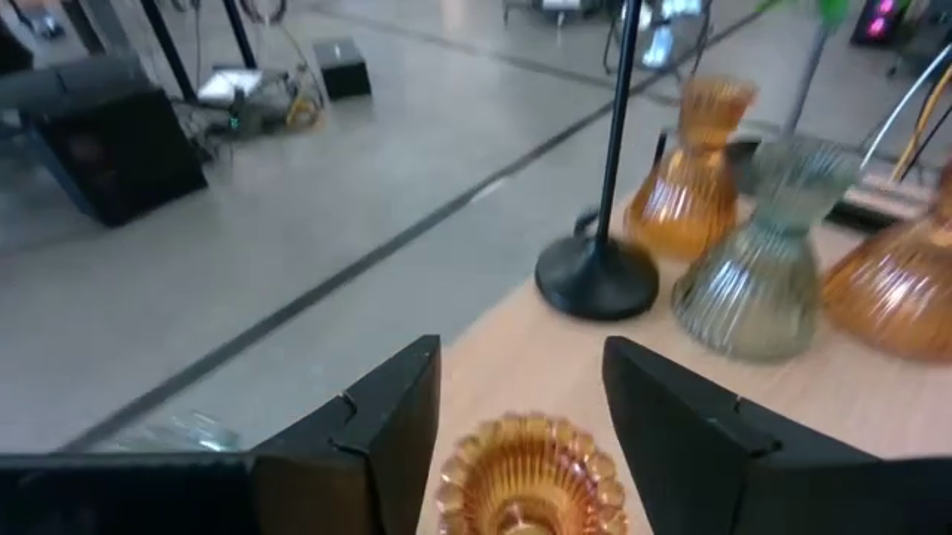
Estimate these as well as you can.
Question: Say right or left: where are the gripper jaws relative to the black holder located at column 597, row 274 in the photo?
Answer: left

Question: with the black holder located at column 597, row 274 as reference, is the amber holder located at column 530, row 483 up or down in the image
Answer: down

Question: Does a forward translation of 8 cm carry the gripper's fingertips past the point level with the black holder located at column 597, row 274? Return a boolean.
Answer: false

